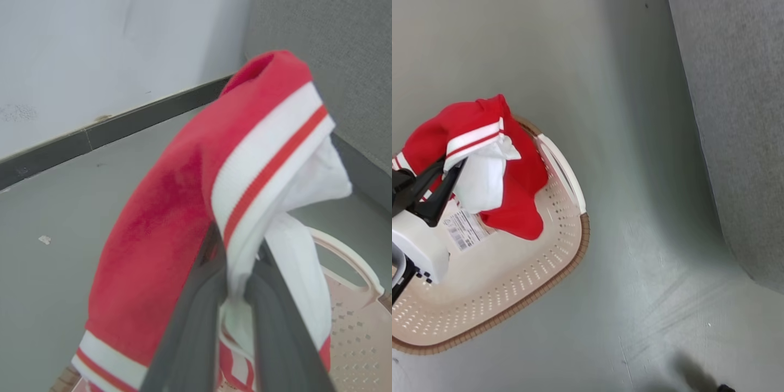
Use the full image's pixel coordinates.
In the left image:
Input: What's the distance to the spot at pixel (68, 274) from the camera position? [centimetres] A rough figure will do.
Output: It's 34cm away.
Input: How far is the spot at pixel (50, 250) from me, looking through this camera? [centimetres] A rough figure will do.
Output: The camera is 36cm from the spot at pixel (50, 250).
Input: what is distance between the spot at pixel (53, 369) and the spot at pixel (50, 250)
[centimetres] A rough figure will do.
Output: About 13cm.
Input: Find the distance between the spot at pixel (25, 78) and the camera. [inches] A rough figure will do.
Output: About 13in from the camera.
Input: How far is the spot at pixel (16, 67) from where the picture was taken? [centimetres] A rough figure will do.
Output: Estimated at 32cm.
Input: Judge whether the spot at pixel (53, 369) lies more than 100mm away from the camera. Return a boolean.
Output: True
